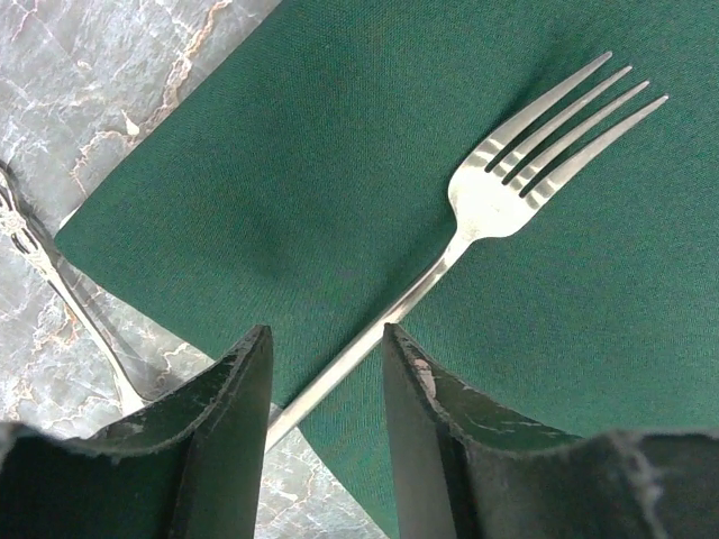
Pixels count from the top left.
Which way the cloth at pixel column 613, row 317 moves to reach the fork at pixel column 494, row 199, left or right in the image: left.
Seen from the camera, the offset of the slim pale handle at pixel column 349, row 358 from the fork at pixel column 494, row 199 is 4.1 centimeters to the left, 5.3 centimeters down and 3.6 centimeters forward.
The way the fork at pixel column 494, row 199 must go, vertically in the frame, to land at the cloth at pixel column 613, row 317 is down.
